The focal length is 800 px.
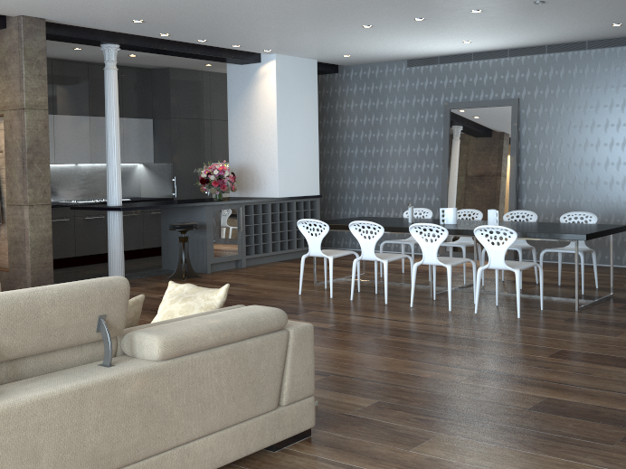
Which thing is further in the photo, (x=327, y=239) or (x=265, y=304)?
(x=327, y=239)

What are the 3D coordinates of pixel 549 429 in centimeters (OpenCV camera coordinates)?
(123, 102, 416)

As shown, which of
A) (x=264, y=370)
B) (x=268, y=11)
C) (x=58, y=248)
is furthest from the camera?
(x=58, y=248)

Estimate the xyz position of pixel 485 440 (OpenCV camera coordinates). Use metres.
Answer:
(0.87, 1.04, 4.04)

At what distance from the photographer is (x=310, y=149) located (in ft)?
39.7

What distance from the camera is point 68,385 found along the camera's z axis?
3.11 metres

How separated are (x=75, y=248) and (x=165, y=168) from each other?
6.95ft

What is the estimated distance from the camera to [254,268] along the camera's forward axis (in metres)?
11.0

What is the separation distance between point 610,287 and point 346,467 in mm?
5786

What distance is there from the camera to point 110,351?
11.0 feet

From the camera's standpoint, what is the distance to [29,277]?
869cm

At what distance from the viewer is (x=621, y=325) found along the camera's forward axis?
6.65 metres

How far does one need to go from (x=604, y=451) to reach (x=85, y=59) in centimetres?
1002

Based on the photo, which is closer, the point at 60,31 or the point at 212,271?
the point at 60,31

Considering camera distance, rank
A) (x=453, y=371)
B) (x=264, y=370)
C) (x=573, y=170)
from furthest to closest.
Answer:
(x=573, y=170), (x=453, y=371), (x=264, y=370)

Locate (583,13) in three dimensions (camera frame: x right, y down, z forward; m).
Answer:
(2.91, -2.39, 8.37)

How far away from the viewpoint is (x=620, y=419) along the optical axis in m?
4.27

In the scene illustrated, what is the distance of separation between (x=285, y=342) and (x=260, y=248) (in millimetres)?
7493

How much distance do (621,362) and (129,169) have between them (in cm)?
959

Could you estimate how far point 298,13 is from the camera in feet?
27.4

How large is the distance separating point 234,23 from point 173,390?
6259 millimetres

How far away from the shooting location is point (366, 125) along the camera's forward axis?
12.7 m

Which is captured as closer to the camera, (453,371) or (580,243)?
(453,371)
